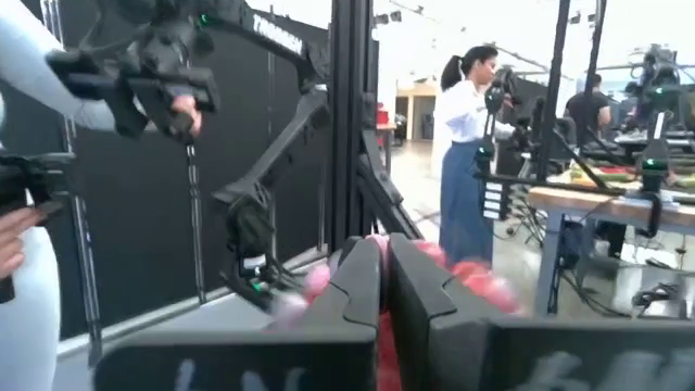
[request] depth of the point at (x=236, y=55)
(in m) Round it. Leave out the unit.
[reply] 2.0
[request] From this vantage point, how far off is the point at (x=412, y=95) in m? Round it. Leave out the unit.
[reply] 4.6
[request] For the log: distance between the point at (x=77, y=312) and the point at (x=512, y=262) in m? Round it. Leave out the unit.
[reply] 2.6
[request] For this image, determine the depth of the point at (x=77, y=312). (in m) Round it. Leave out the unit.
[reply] 1.6
